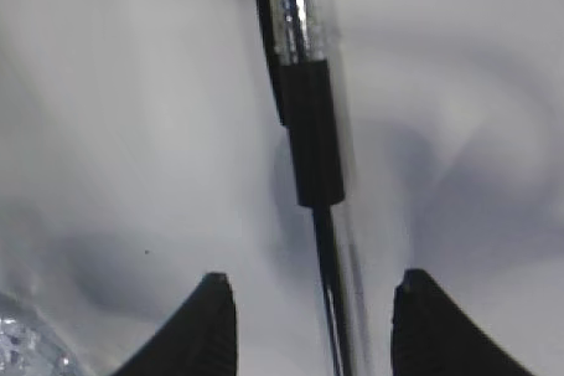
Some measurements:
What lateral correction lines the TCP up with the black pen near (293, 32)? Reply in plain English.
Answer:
The TCP must translate sideways to align with the black pen near (293, 32), by 0.003 m to the left.
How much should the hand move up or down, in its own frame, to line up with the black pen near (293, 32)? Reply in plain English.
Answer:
Looking through the wrist camera, the vertical separation between the gripper's forward line and the black pen near (293, 32) is 0.046 m up.
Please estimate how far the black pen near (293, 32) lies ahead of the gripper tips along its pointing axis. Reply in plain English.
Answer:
The approach-axis offset between the TCP and the black pen near (293, 32) is 0.022 m.
